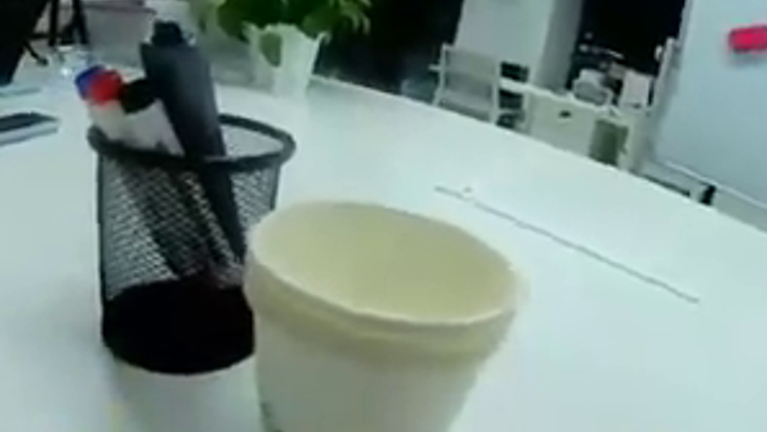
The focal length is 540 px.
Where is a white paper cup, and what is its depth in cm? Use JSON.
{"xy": [402, 366], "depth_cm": 11.9}
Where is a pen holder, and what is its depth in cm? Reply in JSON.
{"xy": [173, 214], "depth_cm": 19.7}
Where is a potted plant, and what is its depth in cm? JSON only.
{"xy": [276, 1], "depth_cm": 92.8}
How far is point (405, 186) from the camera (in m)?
0.558
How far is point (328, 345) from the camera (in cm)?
12.0
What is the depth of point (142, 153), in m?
0.182
